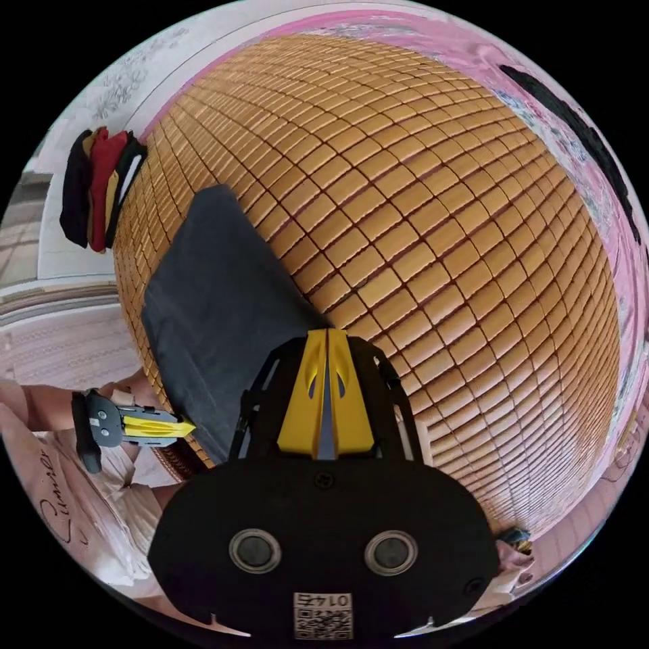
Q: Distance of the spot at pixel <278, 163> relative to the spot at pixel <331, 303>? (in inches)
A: 7.4 inches.
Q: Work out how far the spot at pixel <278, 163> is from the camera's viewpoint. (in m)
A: 0.174 metres.
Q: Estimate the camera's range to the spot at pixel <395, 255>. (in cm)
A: 16.1 centimetres.
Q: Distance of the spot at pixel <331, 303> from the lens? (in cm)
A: 18.3 centimetres.
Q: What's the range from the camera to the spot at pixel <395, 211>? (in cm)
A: 15.3 centimetres.
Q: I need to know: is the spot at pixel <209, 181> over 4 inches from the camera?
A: Yes.
